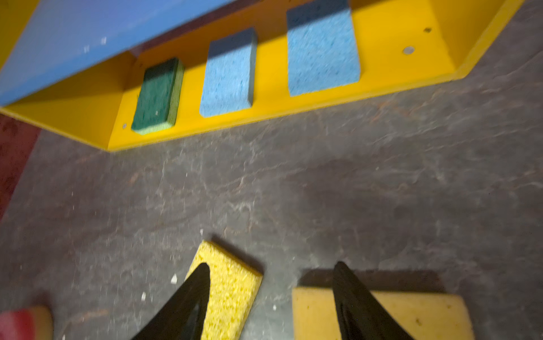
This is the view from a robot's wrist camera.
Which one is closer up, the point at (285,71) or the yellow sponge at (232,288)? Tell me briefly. Should be the yellow sponge at (232,288).
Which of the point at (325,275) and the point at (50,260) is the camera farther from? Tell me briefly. Probably the point at (50,260).
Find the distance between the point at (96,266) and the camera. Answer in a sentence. Its depth is about 274 millimetres.
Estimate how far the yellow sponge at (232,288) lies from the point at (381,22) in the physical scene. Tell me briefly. Around 311 millimetres.
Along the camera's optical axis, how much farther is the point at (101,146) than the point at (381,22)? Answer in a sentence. I'd say 111 millimetres.
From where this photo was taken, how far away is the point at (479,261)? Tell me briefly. Maybe 141 millimetres.
